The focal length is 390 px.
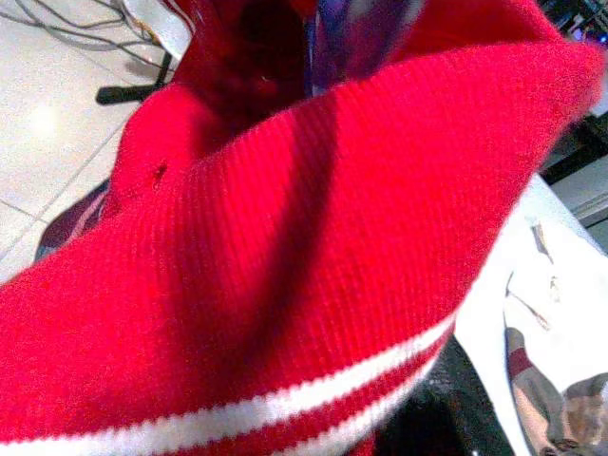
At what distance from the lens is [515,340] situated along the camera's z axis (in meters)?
0.343

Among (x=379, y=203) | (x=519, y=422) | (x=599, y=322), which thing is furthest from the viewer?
(x=599, y=322)

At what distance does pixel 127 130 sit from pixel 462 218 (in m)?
0.070

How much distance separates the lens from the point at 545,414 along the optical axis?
0.301 meters

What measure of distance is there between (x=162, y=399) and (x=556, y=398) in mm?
375

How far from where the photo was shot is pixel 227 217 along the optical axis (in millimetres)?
50

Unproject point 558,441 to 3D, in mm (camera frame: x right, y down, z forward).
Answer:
(196, 169, 293)

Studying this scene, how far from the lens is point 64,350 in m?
0.049

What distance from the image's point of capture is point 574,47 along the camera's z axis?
54mm

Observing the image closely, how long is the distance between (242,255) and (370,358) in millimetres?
23

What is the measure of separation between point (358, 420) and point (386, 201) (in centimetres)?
3.1

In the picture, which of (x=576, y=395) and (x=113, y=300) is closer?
(x=113, y=300)

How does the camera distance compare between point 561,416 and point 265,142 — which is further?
point 561,416

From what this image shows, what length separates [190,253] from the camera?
0.164ft

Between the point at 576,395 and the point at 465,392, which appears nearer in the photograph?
the point at 465,392

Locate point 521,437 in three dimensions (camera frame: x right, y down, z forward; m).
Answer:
(0.168, 0.167, 0.294)

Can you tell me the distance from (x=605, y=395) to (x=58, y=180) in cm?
99.7

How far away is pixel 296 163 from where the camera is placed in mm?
49

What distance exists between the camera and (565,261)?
0.474 metres

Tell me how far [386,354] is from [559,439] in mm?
340

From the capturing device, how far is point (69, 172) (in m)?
0.880

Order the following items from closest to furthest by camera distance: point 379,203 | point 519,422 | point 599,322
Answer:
point 379,203 → point 519,422 → point 599,322

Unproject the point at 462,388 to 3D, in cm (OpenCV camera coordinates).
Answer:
(2.6, 2.7, 6.2)
